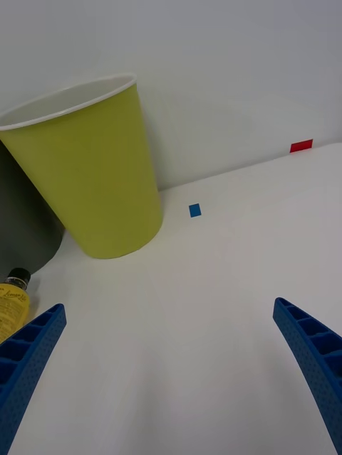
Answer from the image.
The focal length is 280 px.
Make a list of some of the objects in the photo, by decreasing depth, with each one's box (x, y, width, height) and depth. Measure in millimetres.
1. red tape piece: [290, 139, 24, 14], 561 mm
2. blue square sticker: [189, 203, 13, 15], 494 mm
3. dark gray cylindrical container: [0, 142, 63, 139], 447 mm
4. yellow bottle: [0, 268, 31, 75], 361 mm
5. yellow-green paper cup: [0, 74, 162, 184], 323 mm

